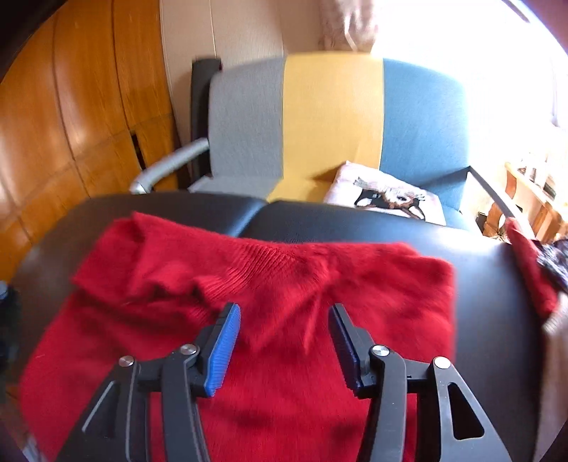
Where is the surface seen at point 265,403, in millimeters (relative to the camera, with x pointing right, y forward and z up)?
(-13, 127, -110)

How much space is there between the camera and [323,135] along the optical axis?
2.388ft

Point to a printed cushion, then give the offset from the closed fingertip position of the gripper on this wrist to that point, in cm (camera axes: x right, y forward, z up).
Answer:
[390,195], offset (32.7, 46.8, 19.9)

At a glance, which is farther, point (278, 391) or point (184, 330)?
point (184, 330)

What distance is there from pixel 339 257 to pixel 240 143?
83.3 cm

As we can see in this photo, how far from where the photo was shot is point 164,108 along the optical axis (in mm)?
1047

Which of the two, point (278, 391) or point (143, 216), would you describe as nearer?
point (278, 391)

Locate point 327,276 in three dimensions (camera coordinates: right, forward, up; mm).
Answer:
(39, 187, -24)

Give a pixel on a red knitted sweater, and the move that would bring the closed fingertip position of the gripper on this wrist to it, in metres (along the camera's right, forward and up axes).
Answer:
(269, 295), offset (-0.012, 0.045, -0.001)

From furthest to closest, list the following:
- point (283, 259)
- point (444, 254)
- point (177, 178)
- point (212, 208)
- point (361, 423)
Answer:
point (177, 178), point (212, 208), point (444, 254), point (283, 259), point (361, 423)

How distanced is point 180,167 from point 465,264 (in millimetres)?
1571

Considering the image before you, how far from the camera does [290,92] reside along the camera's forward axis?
678 mm

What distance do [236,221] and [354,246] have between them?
0.621ft

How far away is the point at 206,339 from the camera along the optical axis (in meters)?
0.083

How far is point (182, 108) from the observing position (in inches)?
42.77

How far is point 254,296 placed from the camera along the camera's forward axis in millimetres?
176

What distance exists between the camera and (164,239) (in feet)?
0.754

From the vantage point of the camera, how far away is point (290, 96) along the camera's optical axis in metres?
0.686

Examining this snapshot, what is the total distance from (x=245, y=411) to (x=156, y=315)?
11.1cm
